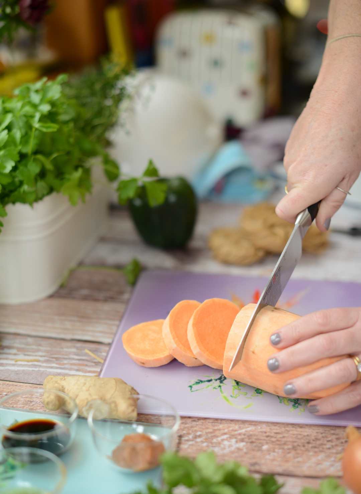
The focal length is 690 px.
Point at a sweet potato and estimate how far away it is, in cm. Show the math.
Location: (264, 350)
Endpoints: (233, 324), (321, 396)
Size in the image = √((321 − 233)² + (396 − 324)²) = 114 px
Real size ≈ 10.0 cm
Distance = focal length × real size ÷ size in the image = 690 × 10.0 ÷ 114 = 60.5 cm
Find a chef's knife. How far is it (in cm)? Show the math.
Location: (280, 270)
Endpoints: (230, 370), (316, 202)
Size in the image = √((316 − 230)² + (370 − 202)²) = 189 px
Real size ≈ 17.9 cm
Distance = focal length × real size ÷ size in the image = 690 × 17.9 ÷ 189 = 65.3 cm
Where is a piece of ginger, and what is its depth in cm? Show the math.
Location: (94, 392)
Endpoints: (43, 384), (136, 403)
Size in the image = √((136 − 43)² + (403 − 384)²) = 95 px
Real size ≈ 8.3 cm
Distance = focal length × real size ÷ size in the image = 690 × 8.3 ÷ 95 = 60.3 cm
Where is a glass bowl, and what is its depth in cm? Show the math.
Location: (135, 434)
Endpoints: (94, 440), (177, 427)
Size in the image = √((177 − 94)² + (440 − 427)²) = 84 px
Real size ≈ 6.9 cm
Distance = focal length × real size ÷ size in the image = 690 × 6.9 ÷ 84 = 56.7 cm
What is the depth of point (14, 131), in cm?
69.4
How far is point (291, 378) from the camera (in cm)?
58.8
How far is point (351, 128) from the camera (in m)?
0.648
